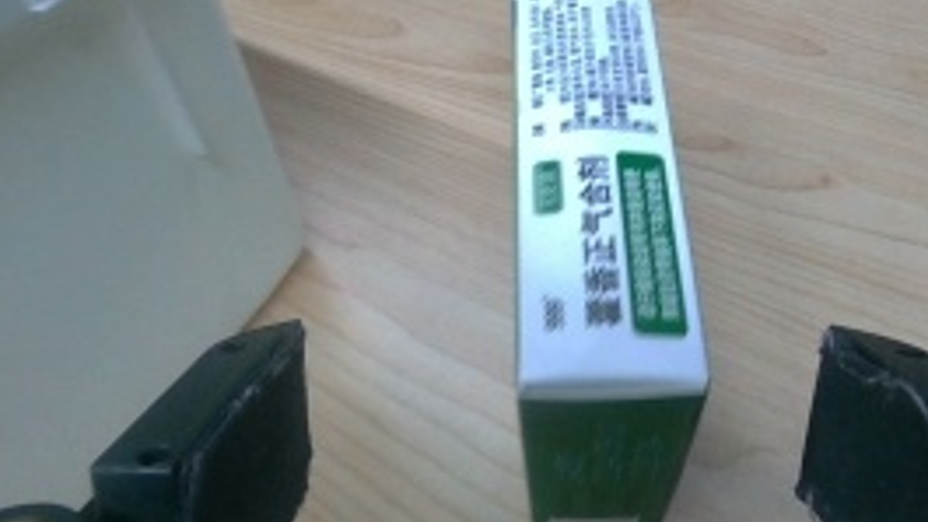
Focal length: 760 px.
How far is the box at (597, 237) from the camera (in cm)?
11.8
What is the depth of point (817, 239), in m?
0.23
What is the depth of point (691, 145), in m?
0.25
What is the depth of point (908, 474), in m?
0.08
